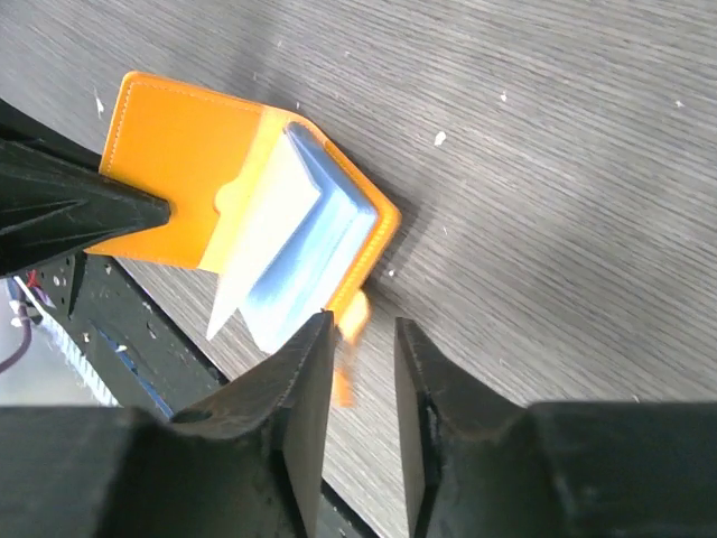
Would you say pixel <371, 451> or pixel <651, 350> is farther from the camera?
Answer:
pixel <371, 451>
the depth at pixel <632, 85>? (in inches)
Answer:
6.0
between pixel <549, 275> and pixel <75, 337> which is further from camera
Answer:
pixel <75, 337>
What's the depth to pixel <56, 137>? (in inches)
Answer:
8.1
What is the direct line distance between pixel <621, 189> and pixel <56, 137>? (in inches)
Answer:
8.8
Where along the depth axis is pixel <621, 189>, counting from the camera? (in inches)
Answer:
6.2
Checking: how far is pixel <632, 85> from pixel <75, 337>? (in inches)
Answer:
17.6
